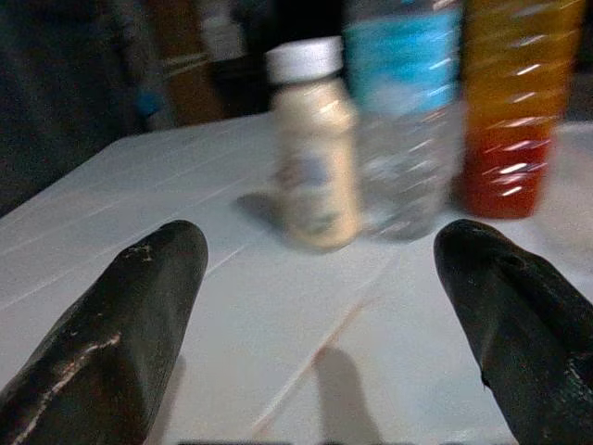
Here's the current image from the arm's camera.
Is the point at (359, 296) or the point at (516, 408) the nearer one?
The point at (516, 408).
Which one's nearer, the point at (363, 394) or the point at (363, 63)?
The point at (363, 394).
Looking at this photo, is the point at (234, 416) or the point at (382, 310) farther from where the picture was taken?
The point at (382, 310).
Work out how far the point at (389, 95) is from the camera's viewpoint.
Approximately 21.9 cm.
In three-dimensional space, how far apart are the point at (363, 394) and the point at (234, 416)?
Approximately 5.6 cm.
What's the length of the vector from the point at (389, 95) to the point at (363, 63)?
Approximately 2.4 cm.
